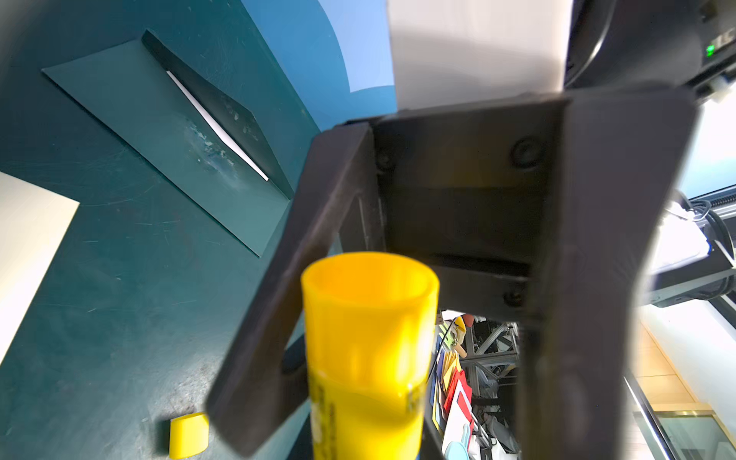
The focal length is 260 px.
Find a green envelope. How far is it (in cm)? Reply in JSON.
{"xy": [119, 82], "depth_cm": 24.1}
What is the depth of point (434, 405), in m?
0.582
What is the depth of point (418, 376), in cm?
6.4
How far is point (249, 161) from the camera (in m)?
0.347
